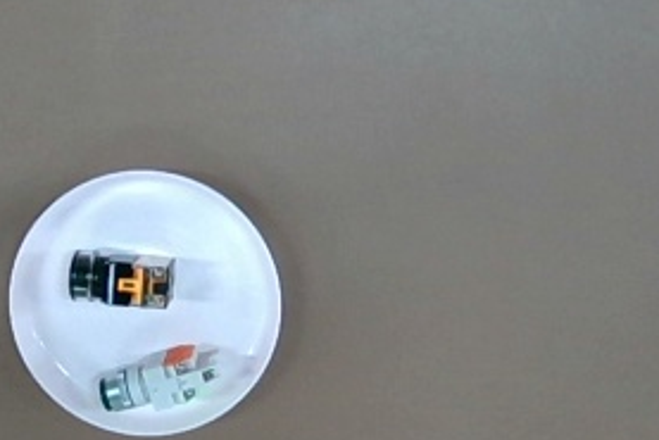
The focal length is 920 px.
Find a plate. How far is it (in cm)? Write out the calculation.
Position in the image: (136, 212)
Endpoints: (8, 302), (279, 302)
Span in pixels = 279 - 8 = 271 px
Physical span ≈ 18.3 cm
Depth = focal length · physical span / span in pixels = 920 · 18.3 / 271 = 62.1 cm
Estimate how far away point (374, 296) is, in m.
0.638
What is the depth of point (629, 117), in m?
0.616
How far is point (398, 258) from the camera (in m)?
0.633
